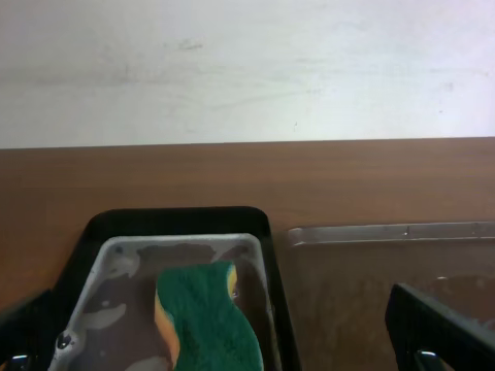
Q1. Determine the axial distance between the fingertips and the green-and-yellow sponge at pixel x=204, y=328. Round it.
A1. 10 centimeters

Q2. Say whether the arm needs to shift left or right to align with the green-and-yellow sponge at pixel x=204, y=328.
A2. left

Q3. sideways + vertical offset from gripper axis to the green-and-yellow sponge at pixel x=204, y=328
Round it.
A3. 1 centimeter left, 13 centimeters down

